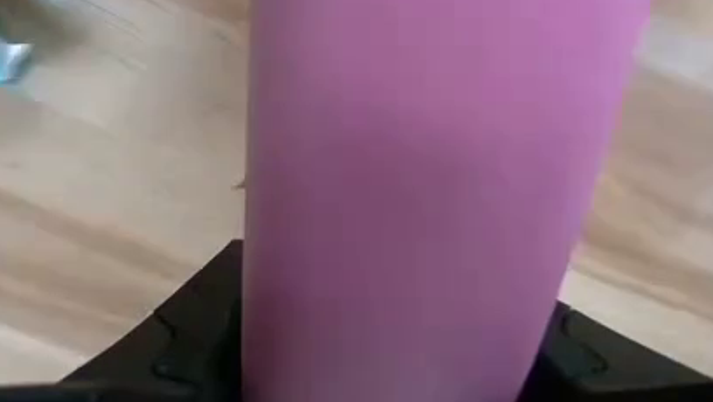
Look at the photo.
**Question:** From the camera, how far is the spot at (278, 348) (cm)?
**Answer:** 6.9 cm

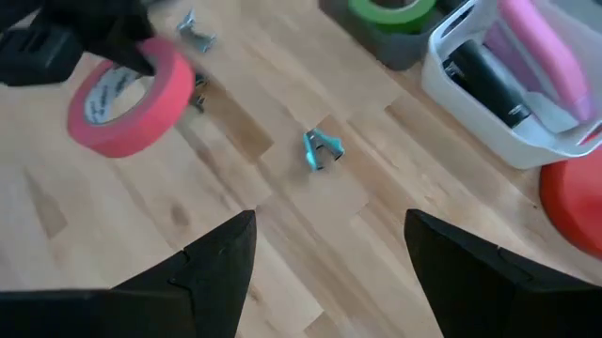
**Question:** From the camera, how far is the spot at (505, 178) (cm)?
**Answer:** 36.7 cm

